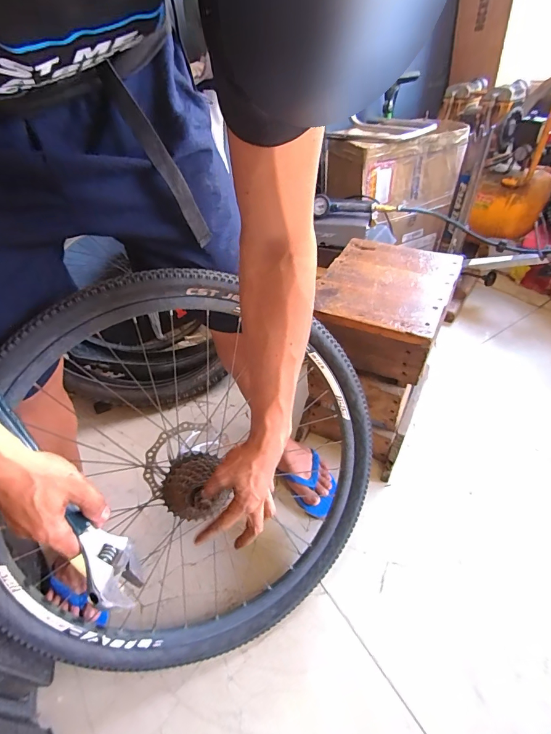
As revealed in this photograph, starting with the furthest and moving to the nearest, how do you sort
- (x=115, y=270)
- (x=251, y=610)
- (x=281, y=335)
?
(x=115, y=270) → (x=251, y=610) → (x=281, y=335)

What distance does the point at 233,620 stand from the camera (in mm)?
638

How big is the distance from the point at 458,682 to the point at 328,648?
0.21 metres

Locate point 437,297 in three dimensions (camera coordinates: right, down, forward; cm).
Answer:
(30.6, -13.1, 68.9)

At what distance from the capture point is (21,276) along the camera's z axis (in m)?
0.46

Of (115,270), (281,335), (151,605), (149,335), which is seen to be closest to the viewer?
(281,335)

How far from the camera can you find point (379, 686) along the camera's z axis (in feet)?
1.94

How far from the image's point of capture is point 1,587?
49.6cm

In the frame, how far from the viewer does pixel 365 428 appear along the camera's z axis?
0.66 m

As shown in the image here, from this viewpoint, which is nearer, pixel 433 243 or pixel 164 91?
pixel 164 91

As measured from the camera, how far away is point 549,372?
3.827ft

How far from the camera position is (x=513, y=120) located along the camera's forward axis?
131.3cm

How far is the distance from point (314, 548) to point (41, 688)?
1.689 feet

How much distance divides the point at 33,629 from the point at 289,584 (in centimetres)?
39.7

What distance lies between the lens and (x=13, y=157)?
407 mm

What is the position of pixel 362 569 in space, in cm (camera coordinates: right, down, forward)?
(17.3, 40.2, 72.2)

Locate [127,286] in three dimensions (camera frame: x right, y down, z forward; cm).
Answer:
(-19.8, -10.8, 48.7)

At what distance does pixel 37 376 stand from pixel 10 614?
332 millimetres

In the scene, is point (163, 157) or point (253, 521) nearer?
point (163, 157)

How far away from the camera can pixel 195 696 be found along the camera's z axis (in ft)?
1.96

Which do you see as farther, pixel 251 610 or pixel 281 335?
pixel 251 610

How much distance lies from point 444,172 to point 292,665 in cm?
149.1

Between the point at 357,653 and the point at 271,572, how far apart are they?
0.648 ft
